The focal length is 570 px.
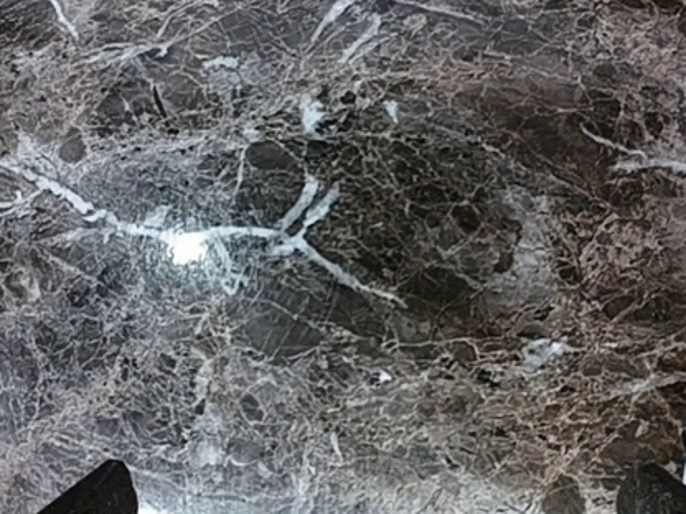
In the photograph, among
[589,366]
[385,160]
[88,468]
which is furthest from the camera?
[88,468]

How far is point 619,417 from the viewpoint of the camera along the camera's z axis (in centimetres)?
17.5

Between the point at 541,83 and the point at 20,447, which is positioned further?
the point at 20,447

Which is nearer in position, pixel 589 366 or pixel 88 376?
pixel 589 366

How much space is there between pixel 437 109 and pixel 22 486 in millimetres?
256

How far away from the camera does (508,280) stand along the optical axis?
18.7 cm

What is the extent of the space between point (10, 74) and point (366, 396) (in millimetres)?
235

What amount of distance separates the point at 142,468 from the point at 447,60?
0.667 feet

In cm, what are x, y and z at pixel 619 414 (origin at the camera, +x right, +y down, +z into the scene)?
(9.5, 5.6, 17.5)

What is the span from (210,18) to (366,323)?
0.142 metres

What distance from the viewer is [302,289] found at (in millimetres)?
204

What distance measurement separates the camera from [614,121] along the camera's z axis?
181 mm

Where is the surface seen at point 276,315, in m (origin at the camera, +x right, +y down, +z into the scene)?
(-0.024, 0.021, 0.206)

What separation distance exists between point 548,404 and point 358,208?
0.316 feet

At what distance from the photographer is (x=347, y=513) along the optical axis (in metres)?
0.195

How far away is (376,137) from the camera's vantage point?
20.1 centimetres

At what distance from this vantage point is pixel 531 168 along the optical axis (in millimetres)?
188

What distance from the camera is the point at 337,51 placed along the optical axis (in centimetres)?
20.7

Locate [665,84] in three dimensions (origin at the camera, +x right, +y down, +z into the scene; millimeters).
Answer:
(118, -62, 177)

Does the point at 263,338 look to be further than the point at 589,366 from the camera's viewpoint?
Yes

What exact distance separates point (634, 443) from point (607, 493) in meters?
0.020

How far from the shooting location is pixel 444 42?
0.647 feet

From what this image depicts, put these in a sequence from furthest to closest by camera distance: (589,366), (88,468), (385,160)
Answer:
(88,468), (385,160), (589,366)
